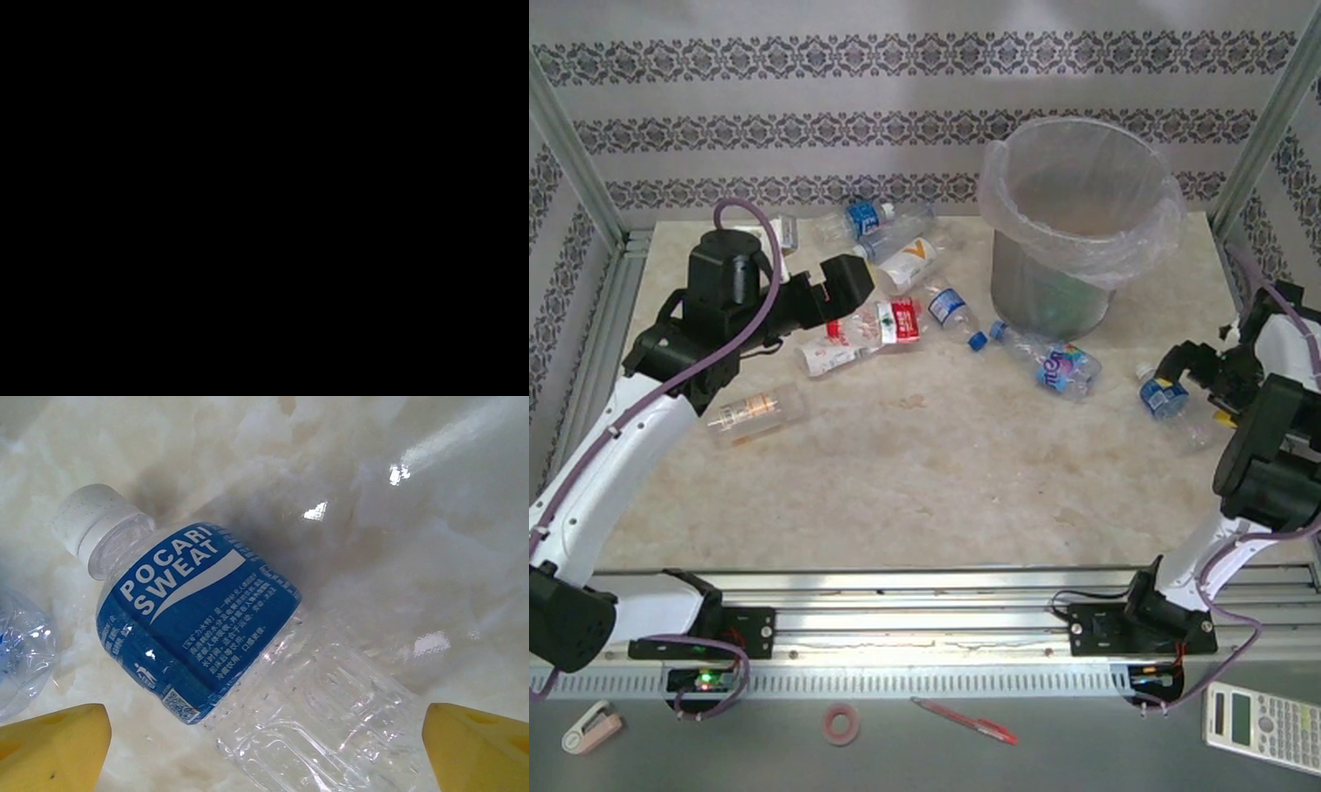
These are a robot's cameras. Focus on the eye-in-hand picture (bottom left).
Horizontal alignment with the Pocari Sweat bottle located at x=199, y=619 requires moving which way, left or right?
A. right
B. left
B
